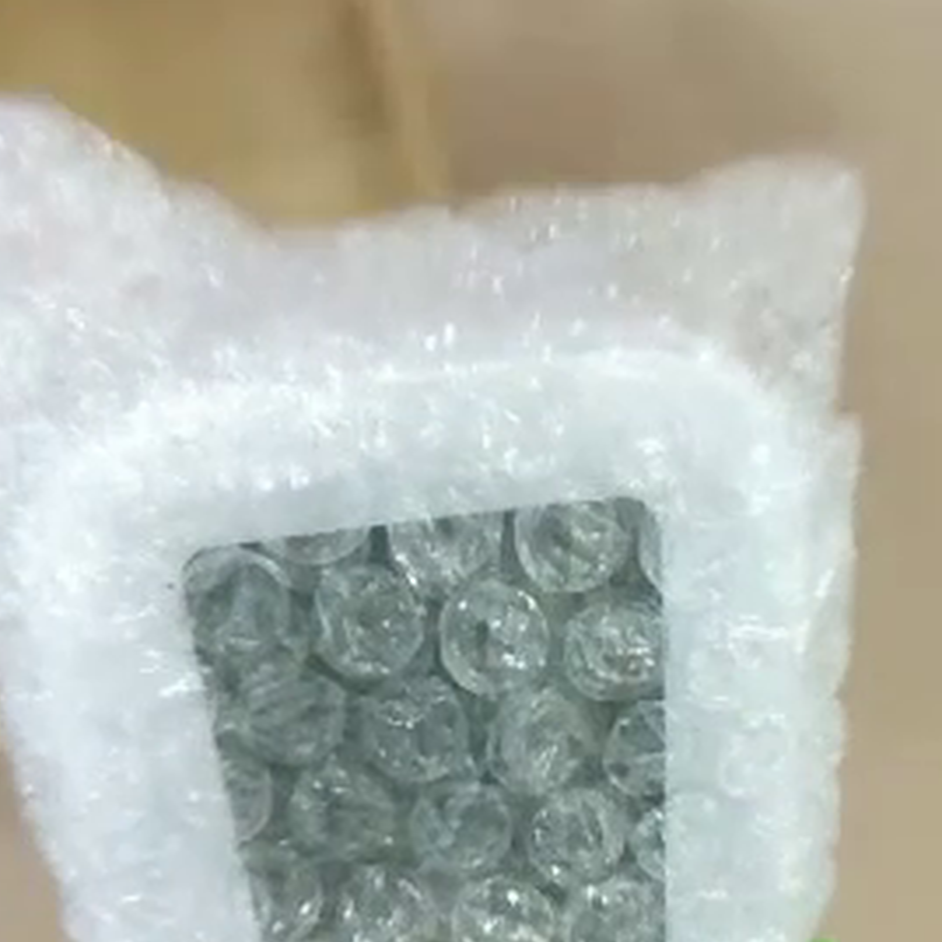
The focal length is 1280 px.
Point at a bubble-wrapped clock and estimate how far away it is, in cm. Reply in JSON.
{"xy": [404, 555], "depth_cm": 10.1}
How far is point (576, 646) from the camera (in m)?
0.10
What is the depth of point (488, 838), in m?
0.11
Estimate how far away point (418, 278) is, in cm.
10.1
